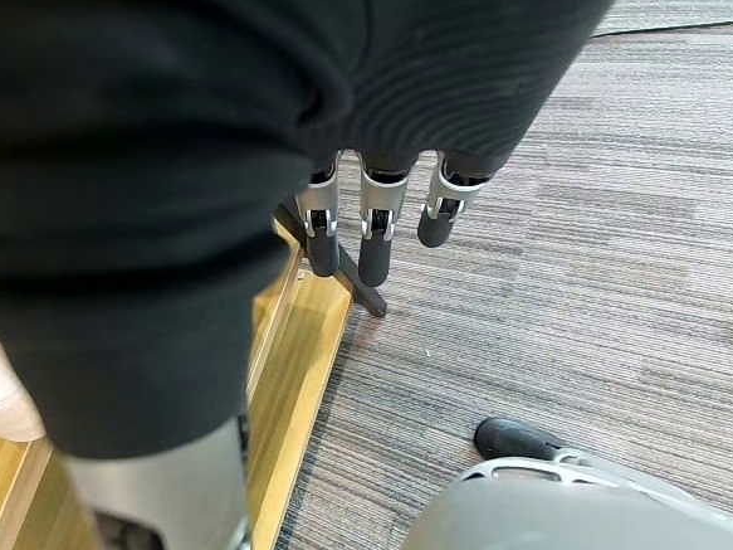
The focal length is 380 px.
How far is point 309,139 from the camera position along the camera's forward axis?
0.065 metres

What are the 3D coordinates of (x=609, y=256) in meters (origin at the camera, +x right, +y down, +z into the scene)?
(0.332, -0.025, 0.535)

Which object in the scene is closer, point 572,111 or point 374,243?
point 374,243

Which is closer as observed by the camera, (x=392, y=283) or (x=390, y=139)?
(x=390, y=139)

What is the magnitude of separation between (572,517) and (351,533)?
1.472ft

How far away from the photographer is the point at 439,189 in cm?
13.4

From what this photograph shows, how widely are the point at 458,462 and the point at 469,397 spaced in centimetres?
8.6

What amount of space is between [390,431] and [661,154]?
55.5 centimetres

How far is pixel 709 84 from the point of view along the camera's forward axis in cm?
57.6

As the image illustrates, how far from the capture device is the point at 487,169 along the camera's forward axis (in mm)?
111

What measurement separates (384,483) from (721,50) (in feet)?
2.663

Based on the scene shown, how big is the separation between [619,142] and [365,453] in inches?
23.29

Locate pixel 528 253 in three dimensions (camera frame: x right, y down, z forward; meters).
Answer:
(0.235, -0.031, 0.565)

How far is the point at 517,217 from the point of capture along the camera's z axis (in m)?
0.587

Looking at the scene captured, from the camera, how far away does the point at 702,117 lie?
565 mm

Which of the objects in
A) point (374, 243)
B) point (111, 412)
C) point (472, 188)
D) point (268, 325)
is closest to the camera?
point (111, 412)

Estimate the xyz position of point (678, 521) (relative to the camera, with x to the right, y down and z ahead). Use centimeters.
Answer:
(13.3, 10.5, 16.2)

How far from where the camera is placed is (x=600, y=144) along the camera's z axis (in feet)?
1.946

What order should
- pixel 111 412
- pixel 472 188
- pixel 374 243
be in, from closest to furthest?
pixel 111 412 → pixel 472 188 → pixel 374 243

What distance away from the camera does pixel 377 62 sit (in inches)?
2.12

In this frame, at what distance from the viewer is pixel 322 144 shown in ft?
0.237

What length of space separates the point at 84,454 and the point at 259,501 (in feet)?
1.622

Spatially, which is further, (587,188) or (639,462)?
(587,188)
